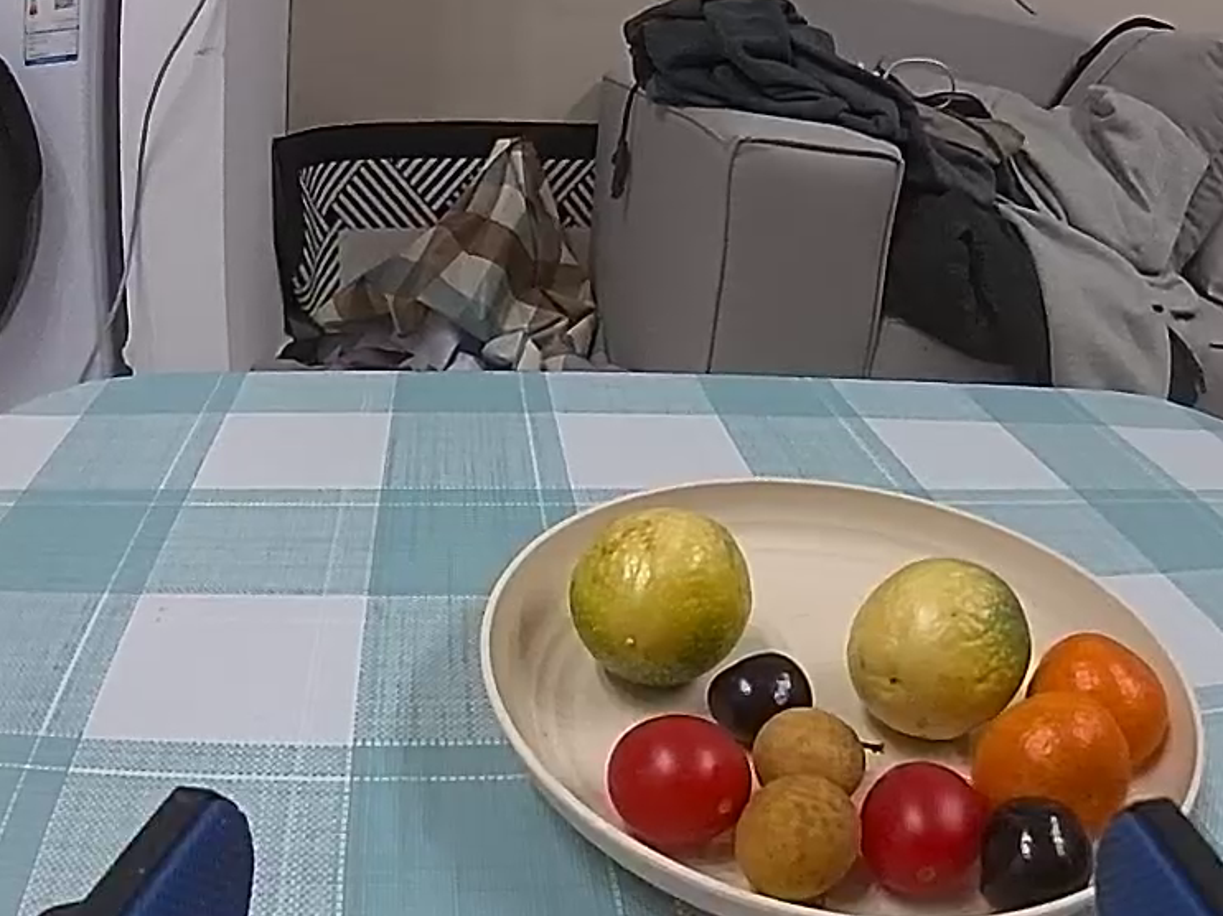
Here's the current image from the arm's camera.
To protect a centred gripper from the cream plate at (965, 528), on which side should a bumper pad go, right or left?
Right.
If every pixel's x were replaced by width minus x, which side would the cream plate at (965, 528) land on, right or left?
Left.
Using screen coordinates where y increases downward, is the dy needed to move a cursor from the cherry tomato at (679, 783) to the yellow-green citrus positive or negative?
Negative.
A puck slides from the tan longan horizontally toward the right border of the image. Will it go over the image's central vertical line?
No.
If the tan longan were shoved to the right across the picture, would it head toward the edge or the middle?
The edge.
